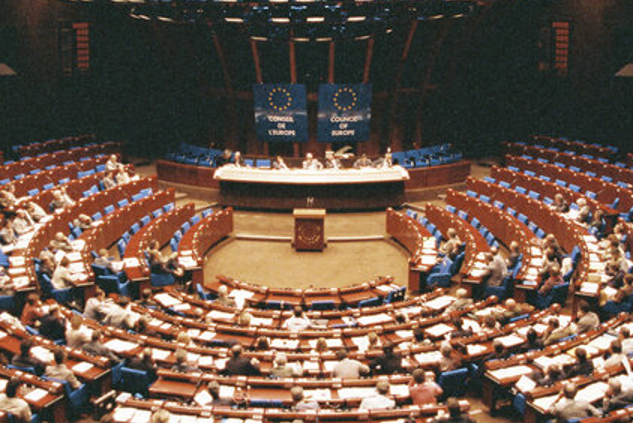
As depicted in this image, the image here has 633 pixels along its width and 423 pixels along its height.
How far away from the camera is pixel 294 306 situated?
12.0 metres

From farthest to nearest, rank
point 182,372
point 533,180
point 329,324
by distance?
point 533,180
point 329,324
point 182,372

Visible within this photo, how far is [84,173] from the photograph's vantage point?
19.7 meters

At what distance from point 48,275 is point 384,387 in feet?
25.7

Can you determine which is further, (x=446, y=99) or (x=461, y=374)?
(x=446, y=99)

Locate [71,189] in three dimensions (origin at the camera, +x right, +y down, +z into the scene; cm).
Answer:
(-718, -66, 1787)

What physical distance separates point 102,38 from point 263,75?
25.4 ft

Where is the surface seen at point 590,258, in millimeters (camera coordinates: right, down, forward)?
(5500, 937, 12173)

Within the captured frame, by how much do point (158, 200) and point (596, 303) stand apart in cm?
1233

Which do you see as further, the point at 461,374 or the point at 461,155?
the point at 461,155

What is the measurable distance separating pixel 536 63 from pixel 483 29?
3589 millimetres

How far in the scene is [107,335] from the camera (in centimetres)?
967

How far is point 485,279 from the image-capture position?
1279 cm

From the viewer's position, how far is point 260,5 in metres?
16.5

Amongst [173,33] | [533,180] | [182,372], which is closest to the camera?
[182,372]

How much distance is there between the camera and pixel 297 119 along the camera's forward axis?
21.8 m

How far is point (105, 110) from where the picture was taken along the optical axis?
25825mm

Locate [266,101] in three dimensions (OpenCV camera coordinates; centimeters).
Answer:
(-181, -401, 2186)

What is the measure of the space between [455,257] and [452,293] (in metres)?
1.75

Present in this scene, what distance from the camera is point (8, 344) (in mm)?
9124

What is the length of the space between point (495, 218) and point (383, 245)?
3238 millimetres

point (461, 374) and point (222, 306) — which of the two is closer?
point (461, 374)

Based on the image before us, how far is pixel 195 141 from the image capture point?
24.4m
